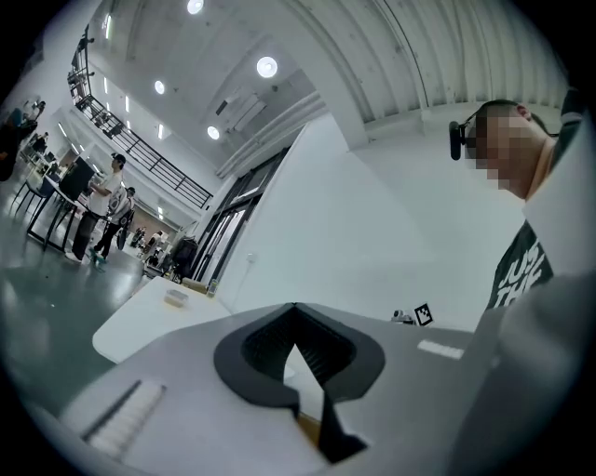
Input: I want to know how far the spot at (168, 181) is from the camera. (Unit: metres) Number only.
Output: 4.198
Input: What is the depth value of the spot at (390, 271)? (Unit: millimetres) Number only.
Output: 557
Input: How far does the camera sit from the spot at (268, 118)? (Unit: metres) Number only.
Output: 3.689
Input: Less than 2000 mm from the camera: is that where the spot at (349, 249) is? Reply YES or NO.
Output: YES.
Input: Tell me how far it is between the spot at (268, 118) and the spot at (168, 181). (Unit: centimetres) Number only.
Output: 447.6
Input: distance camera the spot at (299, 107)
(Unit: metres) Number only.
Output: 2.733
